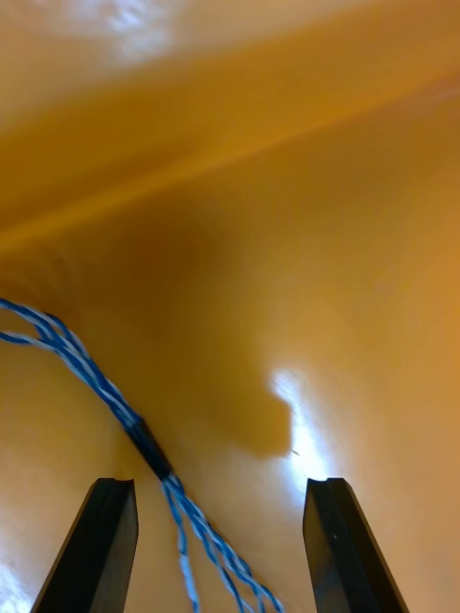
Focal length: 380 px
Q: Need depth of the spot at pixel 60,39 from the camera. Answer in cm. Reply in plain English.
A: The z-distance from the camera to the spot at pixel 60,39 is 8.8 centimetres.
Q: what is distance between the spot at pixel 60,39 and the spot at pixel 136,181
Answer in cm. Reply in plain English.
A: Measured point to point, the spot at pixel 60,39 and the spot at pixel 136,181 are 3.6 centimetres apart.
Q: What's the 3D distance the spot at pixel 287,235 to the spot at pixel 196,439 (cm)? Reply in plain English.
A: The real-world distance between the spot at pixel 287,235 and the spot at pixel 196,439 is approximately 6.7 centimetres.
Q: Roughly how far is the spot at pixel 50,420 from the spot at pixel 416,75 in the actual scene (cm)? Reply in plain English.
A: The real-world distance between the spot at pixel 50,420 and the spot at pixel 416,75 is approximately 14.1 centimetres.
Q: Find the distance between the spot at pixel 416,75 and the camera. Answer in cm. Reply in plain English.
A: The spot at pixel 416,75 has a depth from the camera of 10.5 centimetres.
